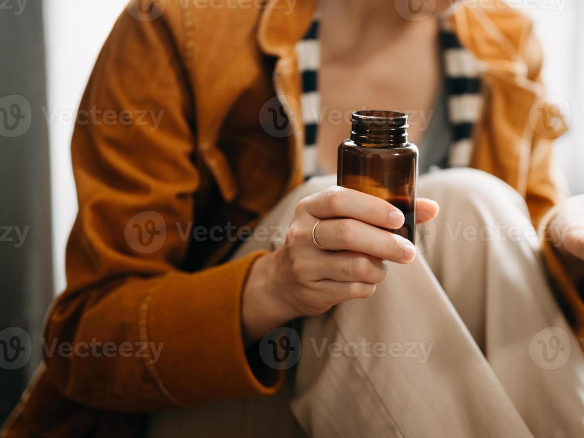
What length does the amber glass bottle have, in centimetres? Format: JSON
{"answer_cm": 10.5}
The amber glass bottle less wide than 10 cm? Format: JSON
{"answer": true}
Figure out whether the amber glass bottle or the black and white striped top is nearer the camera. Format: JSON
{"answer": "amber glass bottle"}
